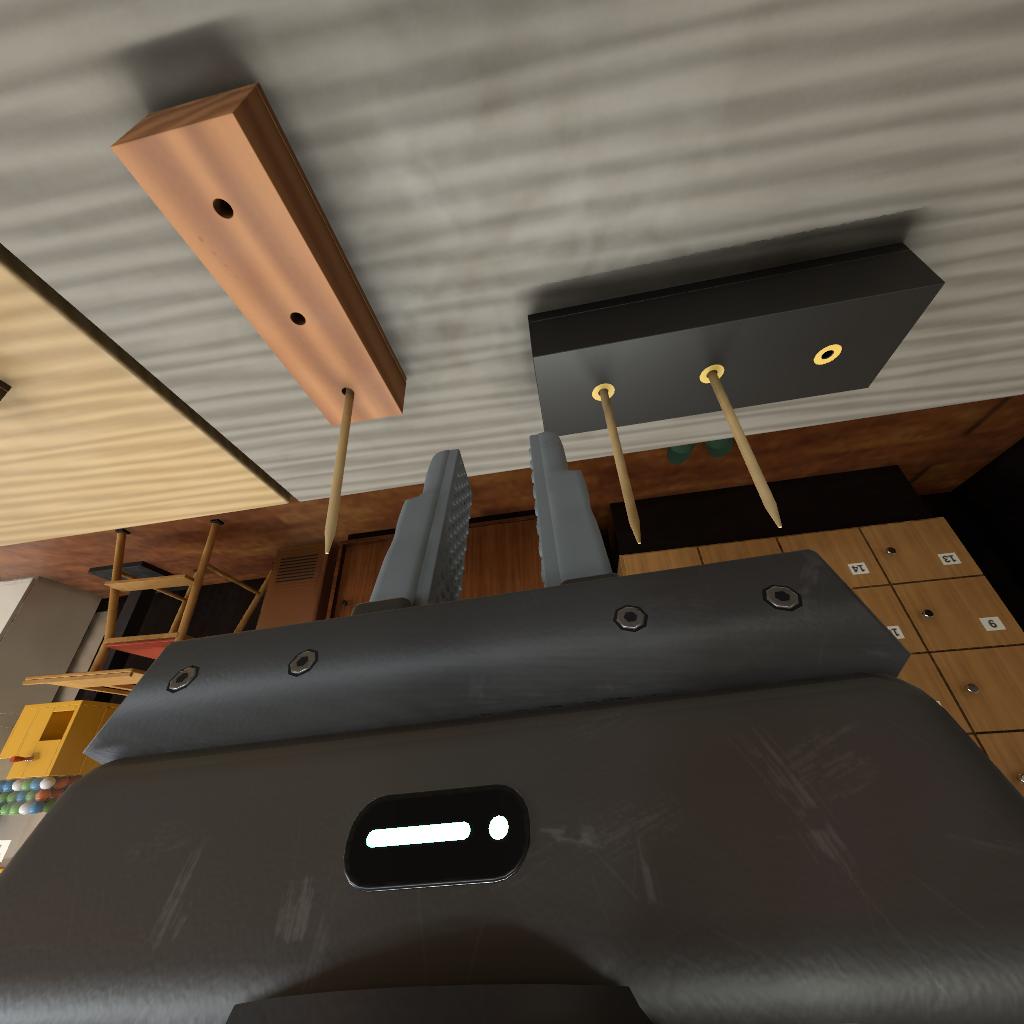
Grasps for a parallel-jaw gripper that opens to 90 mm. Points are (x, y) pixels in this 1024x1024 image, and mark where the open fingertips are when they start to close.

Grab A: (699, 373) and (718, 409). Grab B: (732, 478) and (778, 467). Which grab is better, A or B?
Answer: B

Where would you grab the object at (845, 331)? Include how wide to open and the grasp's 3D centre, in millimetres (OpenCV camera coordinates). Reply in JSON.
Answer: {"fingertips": [[749, 486], [766, 456]], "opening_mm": 26, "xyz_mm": [125, -20, 210]}

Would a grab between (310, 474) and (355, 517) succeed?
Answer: Yes

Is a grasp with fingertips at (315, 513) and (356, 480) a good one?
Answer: No

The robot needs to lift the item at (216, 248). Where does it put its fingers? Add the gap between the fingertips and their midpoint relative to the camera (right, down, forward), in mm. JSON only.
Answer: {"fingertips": [[300, 471], [363, 520]], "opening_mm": 49, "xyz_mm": [-92, -7, 215]}

